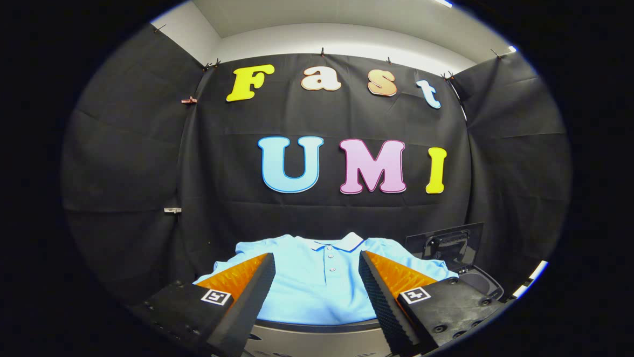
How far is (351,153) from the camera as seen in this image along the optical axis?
87.2cm

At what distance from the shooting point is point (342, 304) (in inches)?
6.49

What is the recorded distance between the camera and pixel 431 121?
0.893 meters

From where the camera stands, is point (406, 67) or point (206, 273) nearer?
point (206, 273)

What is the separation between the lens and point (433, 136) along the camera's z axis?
34.92 inches

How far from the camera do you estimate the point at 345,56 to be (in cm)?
89.8

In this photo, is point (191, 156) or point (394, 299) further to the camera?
point (191, 156)

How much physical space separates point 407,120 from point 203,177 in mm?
1211

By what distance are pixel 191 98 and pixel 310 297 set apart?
3.974 feet

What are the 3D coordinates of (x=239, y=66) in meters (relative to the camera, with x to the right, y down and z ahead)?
(-0.507, -0.846, 0.848)

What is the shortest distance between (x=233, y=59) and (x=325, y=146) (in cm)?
100.3

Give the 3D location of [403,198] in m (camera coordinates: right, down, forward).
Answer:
(0.463, 0.123, 0.862)

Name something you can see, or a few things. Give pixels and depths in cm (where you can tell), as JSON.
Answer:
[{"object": "light blue polo shirt", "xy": [317, 282], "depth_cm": 22.3}, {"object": "grey machine panel", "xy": [314, 344]}]

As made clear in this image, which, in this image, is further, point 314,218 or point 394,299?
point 314,218

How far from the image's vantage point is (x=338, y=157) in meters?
0.870

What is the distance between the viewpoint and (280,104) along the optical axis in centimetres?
86.1

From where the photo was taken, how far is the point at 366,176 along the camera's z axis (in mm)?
867

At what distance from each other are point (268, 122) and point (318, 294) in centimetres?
88.0
